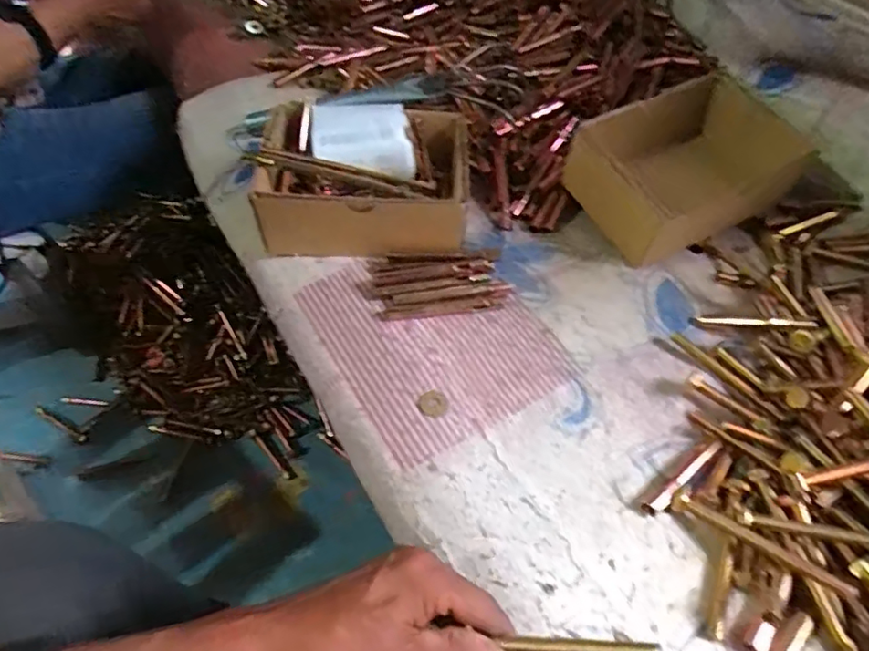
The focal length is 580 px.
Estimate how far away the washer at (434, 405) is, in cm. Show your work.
Edge pixels: (416, 403), (448, 403)
True size ≈ 2.5 cm
Apparent size = 448 - 416 = 32 px
Depth = focal length * true size / apparent size = 580 * 2.5 / 32 = 45.3 cm
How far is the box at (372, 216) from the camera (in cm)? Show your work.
Edge pixels: (252, 180), (469, 179)
True size ≈ 20.3 cm
Apparent size = sqrt((469 - 252)^2 + (180 - 179)^2) = 217 px
Depth = focal length * true size / apparent size = 580 * 20.3 / 217 = 54.3 cm
